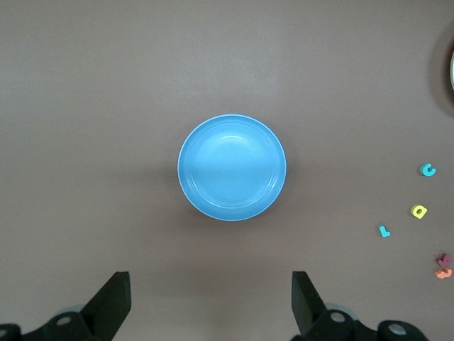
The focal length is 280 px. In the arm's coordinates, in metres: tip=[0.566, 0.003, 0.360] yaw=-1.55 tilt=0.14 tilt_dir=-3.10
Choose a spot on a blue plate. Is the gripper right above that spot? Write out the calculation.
Blue plate: pixel (232, 166)
Spot straight below the gripper: (223, 162)
Gap right in the picture ≈ 0.018 m
Gap up in the picture ≈ -0.008 m
Picture right, in the arm's axes = (cos(yaw), sin(yaw)) = (cos(-1.55), sin(-1.55)) = (0.021, -1.000)
Picture up, in the arm's axes = (-sin(yaw), cos(yaw)) = (1.000, 0.021)
Move = gap right · picture right + gap up · picture up = 0.018 · (0.021, -1.000) + (-0.008) · (1.000, 0.021) = (-0.008, -0.018) m
New position = tip + move = (0.566, 0.003) + (-0.008, -0.018) = (0.558, -0.015) m
Distance to move = √((-0.008)² + (-0.018)²) = 0.01970 m
Lined up (within 0.02 m)? 0.01970 < 0.02, so yes
